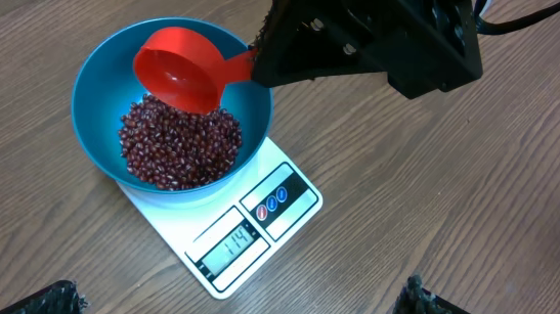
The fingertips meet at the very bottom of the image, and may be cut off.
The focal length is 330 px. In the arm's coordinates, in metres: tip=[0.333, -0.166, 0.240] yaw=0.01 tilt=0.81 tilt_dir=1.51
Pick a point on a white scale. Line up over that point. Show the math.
White scale: pixel (226, 223)
Spot straight below the gripper: (223, 302)
Error right in the image ≈ 0.001 m
Error up in the image ≈ 0.074 m
Image right, in the arm's axes = (cos(yaw), sin(yaw)) = (cos(0.01), sin(0.01)) = (1.000, 0.010)
Image up, in the arm's axes = (-sin(yaw), cos(yaw)) = (-0.010, 1.000)
Move = error right · image right + error up · image up = 0.001 · (1.000, 0.010) + 0.074 · (-0.010, 1.000) = (0.000, 0.074) m
Goal = tip + move = (0.333, -0.166) + (0.000, 0.074) = (0.333, -0.092) m
Length of the move = √(0.000² + 0.074²) = 0.074 m
Lined up before the move (within 0.02 m)? 0.074 ≥ 0.02, so no
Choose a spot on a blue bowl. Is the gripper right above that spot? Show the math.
Blue bowl: pixel (109, 88)
Spot straight below the gripper: (223, 302)
Error right in the image ≈ -0.115 m
Error up in the image ≈ 0.188 m
Image right, in the arm's axes = (cos(yaw), sin(yaw)) = (cos(0.01), sin(0.01)) = (1.000, 0.010)
Image up, in the arm's axes = (-sin(yaw), cos(yaw)) = (-0.010, 1.000)
Move = error right · image right + error up · image up = -0.115 · (1.000, 0.010) + 0.188 · (-0.010, 1.000) = (-0.117, 0.187) m
Goal = tip + move = (0.333, -0.166) + (-0.117, 0.187) = (0.216, 0.021) m
Length of the move = √((-0.117)² + 0.187²) = 0.221 m
Lined up (within 0.02 m)? 0.221 ≥ 0.02, so no
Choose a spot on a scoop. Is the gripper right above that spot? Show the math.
Scoop: pixel (185, 73)
Spot straight below the gripper: (223, 302)
Error right in the image ≈ -0.033 m
Error up in the image ≈ 0.151 m
Image right, in the arm's axes = (cos(yaw), sin(yaw)) = (cos(0.01), sin(0.01)) = (1.000, 0.010)
Image up, in the arm's axes = (-sin(yaw), cos(yaw)) = (-0.010, 1.000)
Move = error right · image right + error up · image up = -0.033 · (1.000, 0.010) + 0.151 · (-0.010, 1.000) = (-0.035, 0.151) m
Goal = tip + move = (0.333, -0.166) + (-0.035, 0.151) = (0.298, -0.015) m
Length of the move = √((-0.035)² + 0.151²) = 0.155 m
Lined up (within 0.02 m)? 0.155 ≥ 0.02, so no
